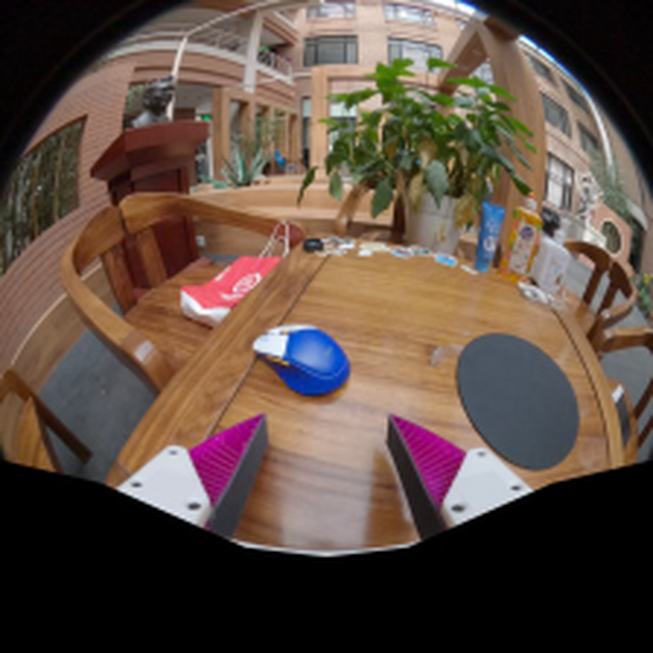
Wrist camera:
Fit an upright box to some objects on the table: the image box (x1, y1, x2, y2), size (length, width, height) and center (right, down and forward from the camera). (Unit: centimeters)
- blue computer mouse: [254, 324, 350, 396]; [9.6, 5.4, 3.7]; [-2.5, 3.2, 25.4] cm

